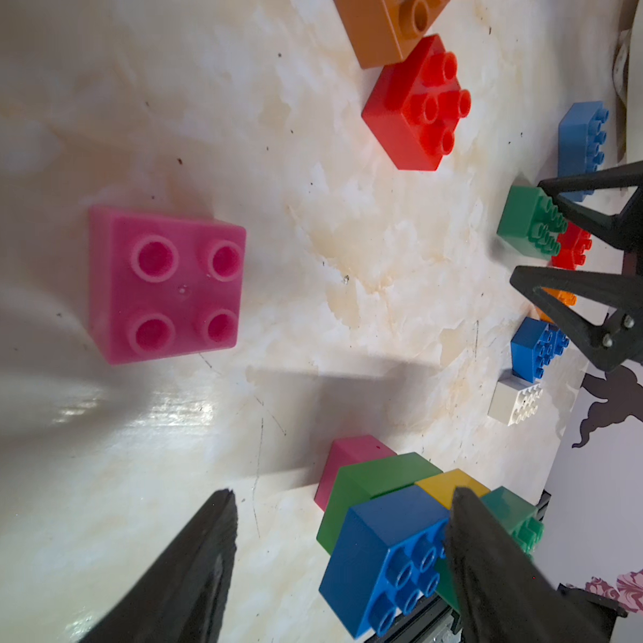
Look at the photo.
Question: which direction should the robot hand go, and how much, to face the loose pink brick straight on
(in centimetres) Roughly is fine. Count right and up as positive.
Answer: (-4, 6)

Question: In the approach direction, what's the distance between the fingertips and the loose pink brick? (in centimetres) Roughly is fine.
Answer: 1

